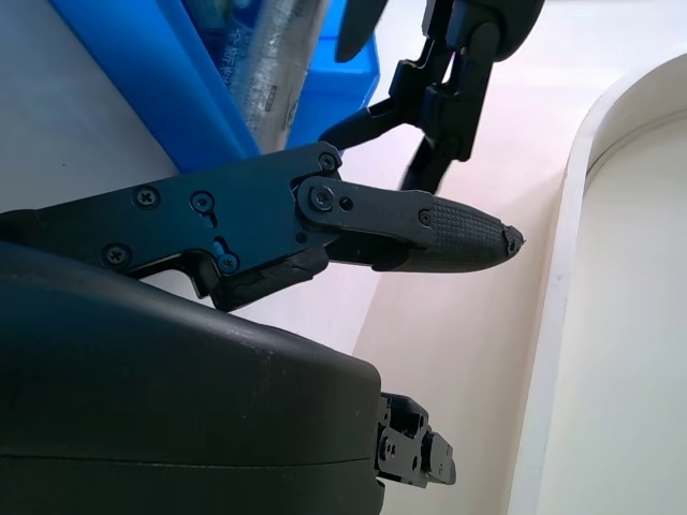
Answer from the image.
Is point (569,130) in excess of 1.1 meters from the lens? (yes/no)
no

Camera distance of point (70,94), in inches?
7.4

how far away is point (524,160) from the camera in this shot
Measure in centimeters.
50.4

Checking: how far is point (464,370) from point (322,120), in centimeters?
29.1

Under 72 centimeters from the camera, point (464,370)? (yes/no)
yes

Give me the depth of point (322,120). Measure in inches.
10.3

